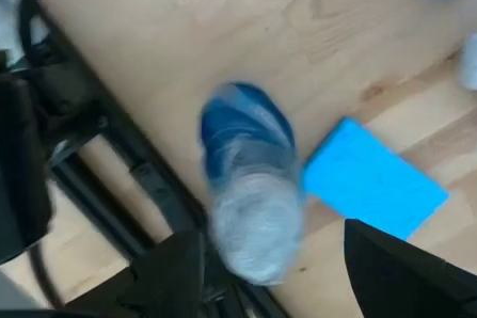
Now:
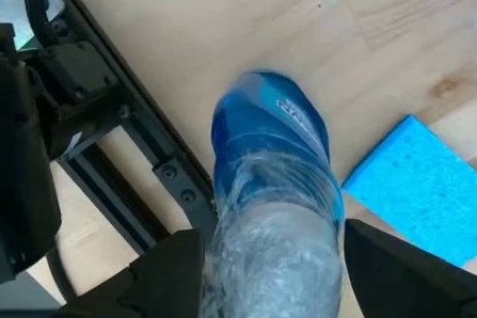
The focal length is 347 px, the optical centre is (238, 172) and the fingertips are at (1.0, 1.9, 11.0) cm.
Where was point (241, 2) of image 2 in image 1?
[200, 27]
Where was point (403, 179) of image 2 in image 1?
[347, 170]
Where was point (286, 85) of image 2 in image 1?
[256, 93]
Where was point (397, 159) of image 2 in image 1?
[340, 153]
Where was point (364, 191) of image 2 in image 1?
[317, 182]
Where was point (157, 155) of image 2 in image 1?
[133, 158]
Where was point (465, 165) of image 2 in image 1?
[396, 157]
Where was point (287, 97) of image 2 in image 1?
[258, 102]
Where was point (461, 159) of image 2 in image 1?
[393, 151]
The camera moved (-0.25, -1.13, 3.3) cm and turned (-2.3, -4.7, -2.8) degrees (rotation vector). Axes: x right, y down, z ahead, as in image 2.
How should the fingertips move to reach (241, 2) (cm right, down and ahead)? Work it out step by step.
Match in image 1: (200, 27)
Lens distortion: small
With the camera's turn undone = (200, 27) rotated by (2.3, 4.7, 2.8) degrees = (236, 10)
Disparity in y = 10 - 2 = 8 px, too small to triangulate
Depth ~ 19.6 cm
Right of the camera = (x - centre x) * depth / focal length = (241 - 238) * 19.6 / 347 = 0.2 cm
Down from the camera = (y - centre y) * depth / focal length = (2 - 172) * 19.6 / 347 = -9.6 cm
From the fingertips = (right, down, depth) - fingertips = (0.2, -9.6, 19.6) - (1.0, 1.9, 11.0) = (-0.8, -11.5, 8.6) cm
Between the fingers? no
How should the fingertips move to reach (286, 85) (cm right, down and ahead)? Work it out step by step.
Match in image 1: (256, 93)
Lens distortion: small
With the camera's turn undone = (256, 93) rotated by (2.3, 4.7, 2.8) degrees = (289, 79)
Disparity in y = 79 - 85 = -6 px, too small to triangulate
Depth ~ 19.6 cm
Right of the camera = (x - centre x) * depth / focal length = (286 - 238) * 19.6 / 347 = 2.7 cm
Down from the camera = (y - centre y) * depth / focal length = (85 - 172) * 19.6 / 347 = -4.9 cm
From the fingertips = (right, down, depth) - fingertips = (2.7, -4.9, 19.6) - (1.0, 1.9, 11.0) = (1.7, -6.8, 8.6) cm
Between the fingers? no
